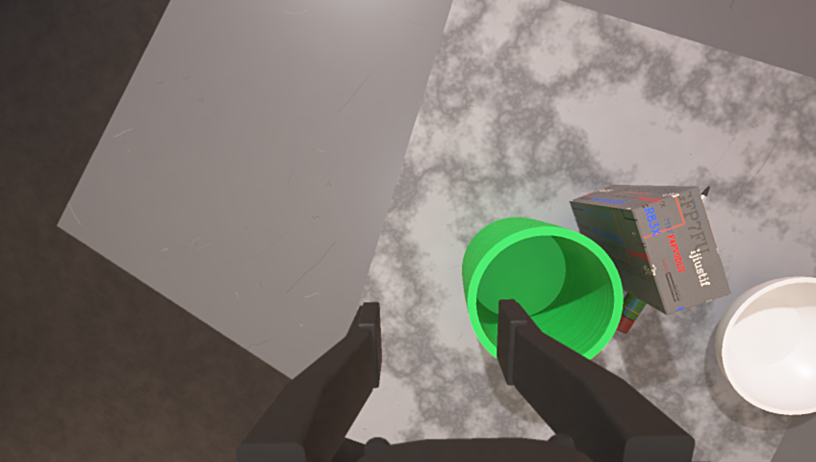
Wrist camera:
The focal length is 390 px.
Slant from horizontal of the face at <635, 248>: 90 deg
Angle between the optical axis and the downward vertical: 8 deg
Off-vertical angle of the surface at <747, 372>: 49 deg
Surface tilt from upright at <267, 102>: 90 deg
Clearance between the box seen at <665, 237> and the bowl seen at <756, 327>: 6.0 cm
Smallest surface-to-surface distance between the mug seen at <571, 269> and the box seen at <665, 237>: 1.2 cm
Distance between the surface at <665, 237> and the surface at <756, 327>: 17.8 cm
